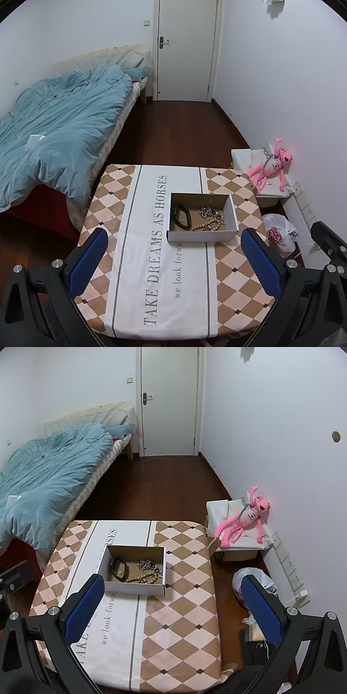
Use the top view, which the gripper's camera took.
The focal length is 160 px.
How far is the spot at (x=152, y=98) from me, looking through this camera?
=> 2378 millimetres.
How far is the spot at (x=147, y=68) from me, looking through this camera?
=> 1873 millimetres.
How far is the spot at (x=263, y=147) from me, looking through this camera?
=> 1195 millimetres.
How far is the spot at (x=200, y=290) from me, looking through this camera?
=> 322 millimetres.
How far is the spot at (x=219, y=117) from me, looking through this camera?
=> 2064 millimetres.
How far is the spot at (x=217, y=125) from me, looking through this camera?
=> 1878 millimetres.
